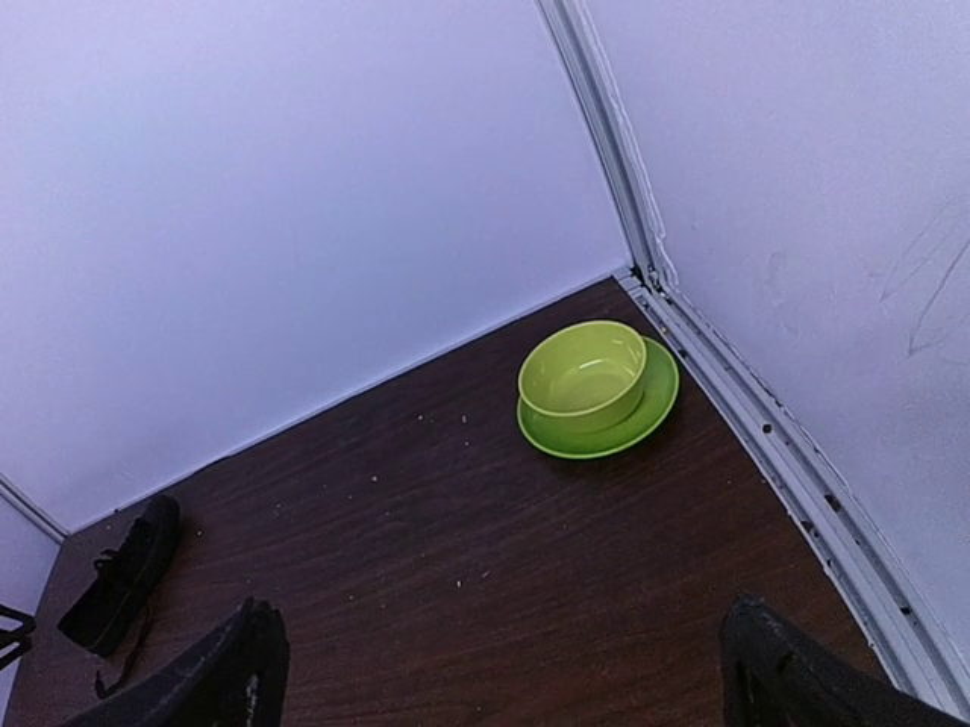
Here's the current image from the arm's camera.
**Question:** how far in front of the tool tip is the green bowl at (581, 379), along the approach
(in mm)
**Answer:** 361 millimetres

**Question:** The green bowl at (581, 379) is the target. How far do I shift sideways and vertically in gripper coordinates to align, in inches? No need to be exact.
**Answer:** 3 inches right, then 5 inches down

